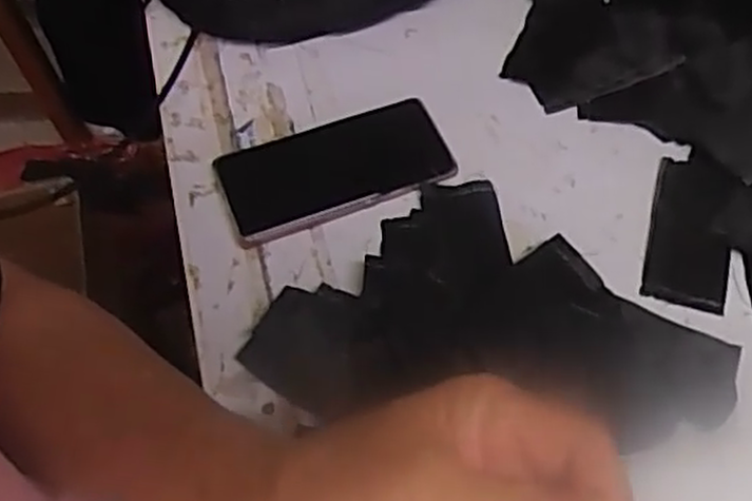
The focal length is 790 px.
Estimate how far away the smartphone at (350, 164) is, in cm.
56.0
